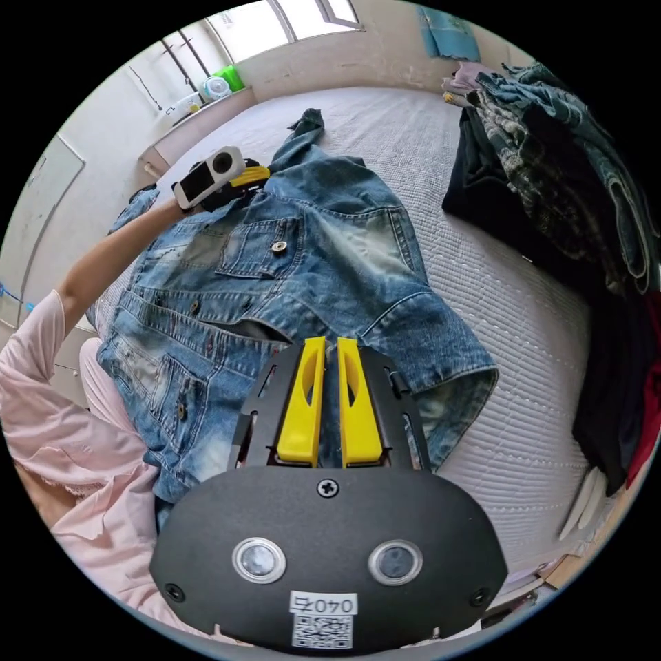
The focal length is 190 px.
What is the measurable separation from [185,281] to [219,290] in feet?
0.316

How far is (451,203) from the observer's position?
0.666 feet

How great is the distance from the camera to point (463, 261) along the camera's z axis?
21.2cm

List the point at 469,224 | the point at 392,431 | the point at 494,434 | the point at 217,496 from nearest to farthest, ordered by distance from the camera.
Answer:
1. the point at 217,496
2. the point at 392,431
3. the point at 494,434
4. the point at 469,224

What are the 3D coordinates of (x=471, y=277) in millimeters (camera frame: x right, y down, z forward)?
(179, -79, 205)

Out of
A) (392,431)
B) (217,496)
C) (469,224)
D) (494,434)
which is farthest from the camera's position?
(469,224)

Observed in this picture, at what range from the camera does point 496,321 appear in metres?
0.187

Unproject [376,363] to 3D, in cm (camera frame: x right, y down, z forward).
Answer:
(2.2, 1.2, 9.6)

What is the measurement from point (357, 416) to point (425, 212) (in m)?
0.310

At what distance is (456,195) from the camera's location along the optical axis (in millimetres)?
191

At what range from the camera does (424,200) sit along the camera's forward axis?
24.7cm

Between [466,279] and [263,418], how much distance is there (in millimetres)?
262

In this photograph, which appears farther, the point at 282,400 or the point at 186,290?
the point at 186,290

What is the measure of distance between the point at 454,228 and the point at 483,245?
0.050 metres

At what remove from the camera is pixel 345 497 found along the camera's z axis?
4.2 cm

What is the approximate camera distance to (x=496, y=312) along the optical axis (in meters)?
0.189

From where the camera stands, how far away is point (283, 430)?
0.066 meters

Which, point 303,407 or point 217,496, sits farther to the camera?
point 303,407

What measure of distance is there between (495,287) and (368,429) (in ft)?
0.851

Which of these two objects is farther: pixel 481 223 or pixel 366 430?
pixel 481 223

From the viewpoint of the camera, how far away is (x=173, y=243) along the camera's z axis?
0.307 m

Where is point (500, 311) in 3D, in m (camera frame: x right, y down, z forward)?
(0.212, -0.034, 0.188)

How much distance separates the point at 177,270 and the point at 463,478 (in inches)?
20.30
